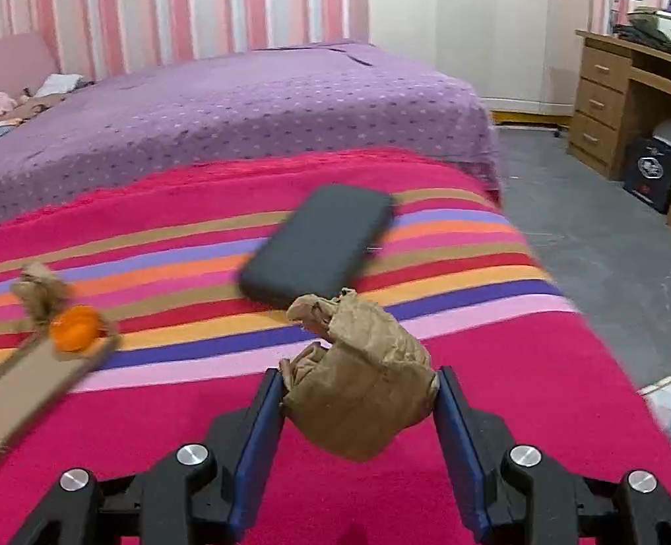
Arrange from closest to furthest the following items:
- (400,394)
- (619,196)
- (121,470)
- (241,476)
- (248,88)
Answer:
(241,476), (400,394), (121,470), (248,88), (619,196)

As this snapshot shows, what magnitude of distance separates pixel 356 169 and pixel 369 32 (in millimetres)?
2046

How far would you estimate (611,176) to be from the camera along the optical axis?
5.579ft

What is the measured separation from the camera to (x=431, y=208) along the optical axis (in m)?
0.364

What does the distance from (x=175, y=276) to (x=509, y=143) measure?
7.334 feet

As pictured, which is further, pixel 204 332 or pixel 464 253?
pixel 464 253

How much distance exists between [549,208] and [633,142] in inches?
28.48

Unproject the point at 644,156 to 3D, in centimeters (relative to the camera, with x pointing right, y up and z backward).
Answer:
(145.1, 56.1, -146.8)

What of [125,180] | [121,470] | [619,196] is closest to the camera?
[121,470]

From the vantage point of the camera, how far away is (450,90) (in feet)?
3.171

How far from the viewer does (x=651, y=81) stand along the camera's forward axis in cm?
125.3

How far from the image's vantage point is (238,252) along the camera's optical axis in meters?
0.326

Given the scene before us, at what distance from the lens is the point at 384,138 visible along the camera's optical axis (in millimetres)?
965

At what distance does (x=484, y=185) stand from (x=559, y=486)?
1.075 meters

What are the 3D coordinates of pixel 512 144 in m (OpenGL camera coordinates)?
(1.005, 0.739, -2.095)

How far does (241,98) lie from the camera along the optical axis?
96.4 centimetres

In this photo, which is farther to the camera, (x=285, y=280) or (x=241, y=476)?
(x=285, y=280)

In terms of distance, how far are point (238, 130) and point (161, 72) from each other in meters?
1.406

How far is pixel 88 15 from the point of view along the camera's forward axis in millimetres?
2056

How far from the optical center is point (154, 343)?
0.826ft

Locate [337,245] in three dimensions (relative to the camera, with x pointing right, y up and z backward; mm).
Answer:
(1, 20, -305)

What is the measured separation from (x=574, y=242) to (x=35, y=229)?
1468mm

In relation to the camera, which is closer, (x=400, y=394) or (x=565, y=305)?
(x=400, y=394)
